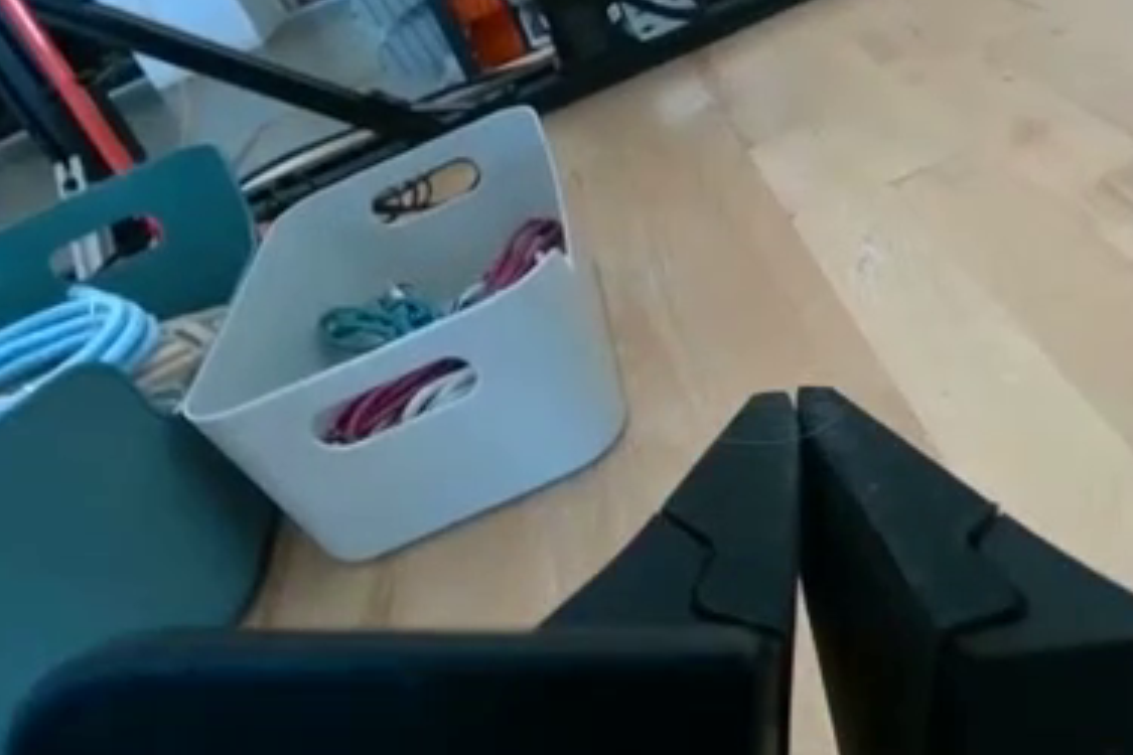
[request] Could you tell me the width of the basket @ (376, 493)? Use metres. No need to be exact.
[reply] I'd say 0.13 m.
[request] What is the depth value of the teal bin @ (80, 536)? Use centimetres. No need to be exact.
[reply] Roughly 30 cm.
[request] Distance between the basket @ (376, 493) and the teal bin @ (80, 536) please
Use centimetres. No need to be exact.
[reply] approx 9 cm
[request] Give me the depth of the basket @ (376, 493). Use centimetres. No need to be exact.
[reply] The depth is 34 cm.
